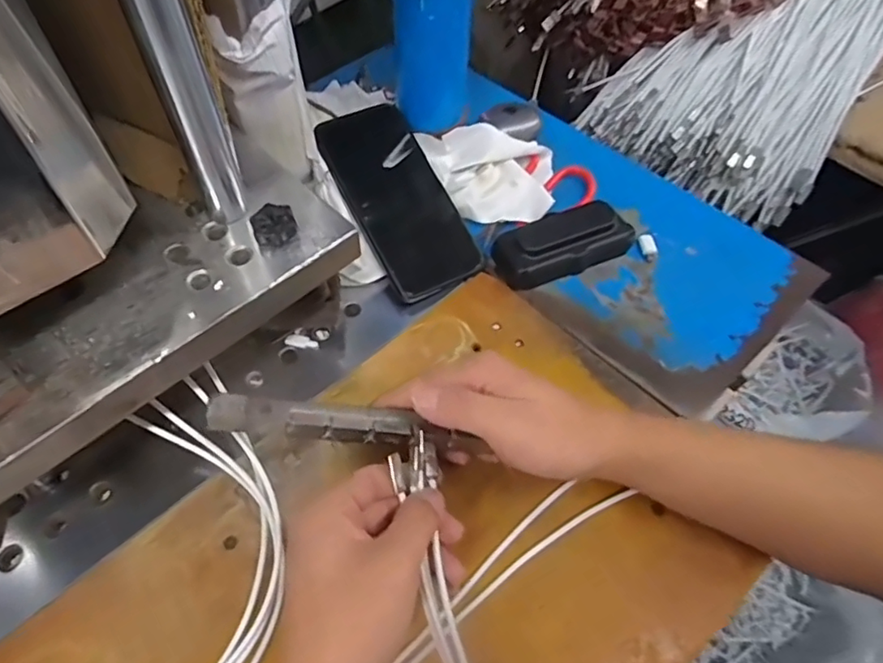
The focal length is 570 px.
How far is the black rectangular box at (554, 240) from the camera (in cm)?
45.6
